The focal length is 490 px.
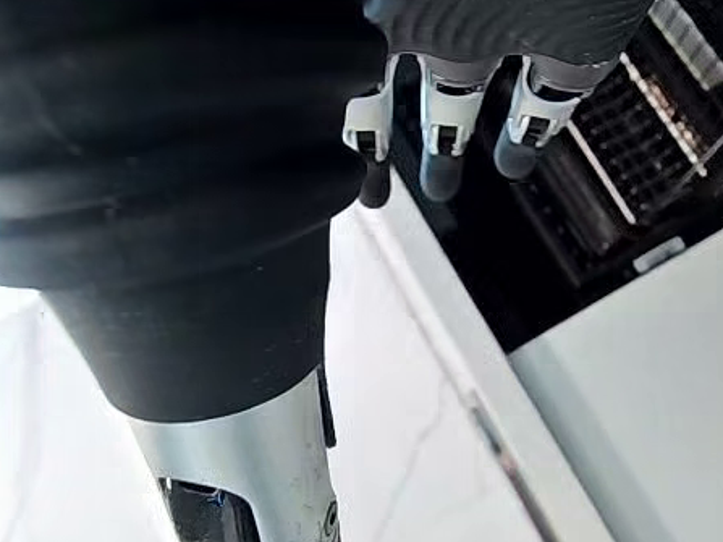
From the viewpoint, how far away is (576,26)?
0.096 meters

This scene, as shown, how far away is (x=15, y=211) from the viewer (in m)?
0.051

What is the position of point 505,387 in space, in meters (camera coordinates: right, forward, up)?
(0.148, 0.491, -0.120)

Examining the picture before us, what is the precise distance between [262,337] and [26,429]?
925 millimetres

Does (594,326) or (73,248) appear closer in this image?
(73,248)

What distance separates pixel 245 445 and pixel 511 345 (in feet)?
1.707

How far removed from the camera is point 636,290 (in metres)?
0.531

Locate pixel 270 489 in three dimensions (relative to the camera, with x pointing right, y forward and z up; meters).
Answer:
(-0.012, 0.065, -0.029)

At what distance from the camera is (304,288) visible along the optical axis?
0.062 m

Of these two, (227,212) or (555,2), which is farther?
(555,2)

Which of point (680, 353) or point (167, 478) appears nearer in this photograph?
point (167, 478)

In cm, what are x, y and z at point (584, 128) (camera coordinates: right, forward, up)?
(28.3, 62.1, 18.0)

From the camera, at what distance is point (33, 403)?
80.3 centimetres

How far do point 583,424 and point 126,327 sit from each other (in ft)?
1.768

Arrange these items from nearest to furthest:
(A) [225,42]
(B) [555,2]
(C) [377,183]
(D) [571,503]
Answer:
(A) [225,42]
(B) [555,2]
(C) [377,183]
(D) [571,503]

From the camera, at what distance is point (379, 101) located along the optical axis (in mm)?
147

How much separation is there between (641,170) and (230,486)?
2.130 ft

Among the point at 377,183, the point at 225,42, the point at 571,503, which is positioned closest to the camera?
the point at 225,42

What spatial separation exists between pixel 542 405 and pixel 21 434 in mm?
787

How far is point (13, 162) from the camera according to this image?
0.159ft

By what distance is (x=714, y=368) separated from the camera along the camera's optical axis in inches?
19.60

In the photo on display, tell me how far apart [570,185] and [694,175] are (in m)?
0.133

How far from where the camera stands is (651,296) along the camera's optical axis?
1.731 ft
